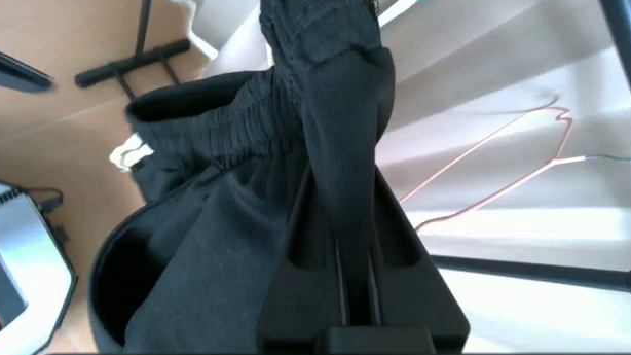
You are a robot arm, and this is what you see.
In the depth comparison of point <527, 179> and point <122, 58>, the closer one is point <527, 179>.
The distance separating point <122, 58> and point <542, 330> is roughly 1323 millimeters.
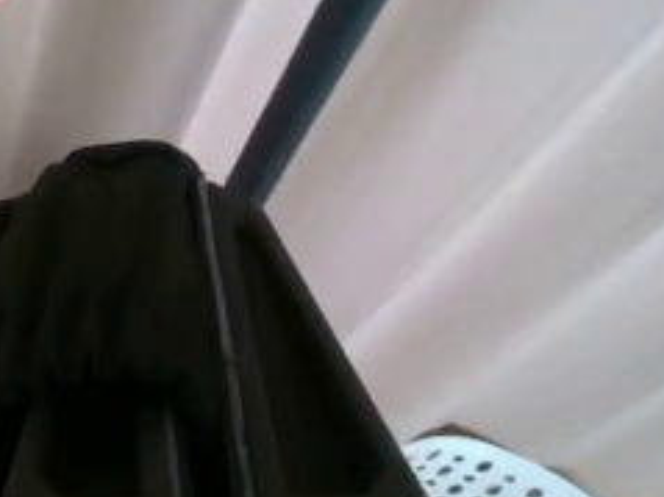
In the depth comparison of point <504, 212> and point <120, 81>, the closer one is point <120, 81>.
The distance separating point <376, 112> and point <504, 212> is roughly 151 millimeters.
